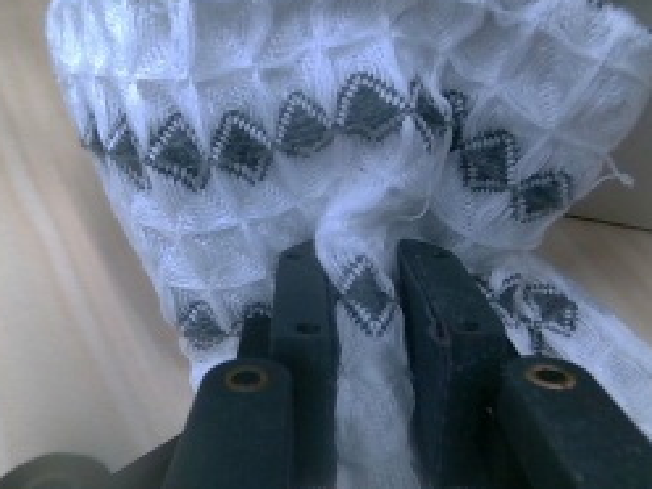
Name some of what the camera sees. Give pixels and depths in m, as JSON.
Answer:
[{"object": "white cloth", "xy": [348, 138], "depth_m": 0.087}]

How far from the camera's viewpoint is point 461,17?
0.086 meters

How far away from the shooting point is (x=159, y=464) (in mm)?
64

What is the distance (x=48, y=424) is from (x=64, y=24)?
0.078m

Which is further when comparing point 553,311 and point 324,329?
point 553,311

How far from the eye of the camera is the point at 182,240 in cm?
9.1

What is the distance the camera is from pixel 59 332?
123 mm

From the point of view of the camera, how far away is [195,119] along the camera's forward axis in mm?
84

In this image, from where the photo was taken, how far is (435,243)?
0.099 m

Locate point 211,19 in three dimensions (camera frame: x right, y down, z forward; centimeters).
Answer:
(-1.6, -3.2, 8.1)

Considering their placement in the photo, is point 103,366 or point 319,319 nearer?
point 319,319

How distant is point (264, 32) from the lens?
0.083 m

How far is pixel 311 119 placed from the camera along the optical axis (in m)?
0.086

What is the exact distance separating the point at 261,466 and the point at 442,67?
0.064 metres

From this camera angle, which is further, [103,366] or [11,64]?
[11,64]

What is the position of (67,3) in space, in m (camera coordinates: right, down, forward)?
(-0.039, -0.036, 0.085)

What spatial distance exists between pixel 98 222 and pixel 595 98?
4.24 inches

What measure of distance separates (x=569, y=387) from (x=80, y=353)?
9.8cm
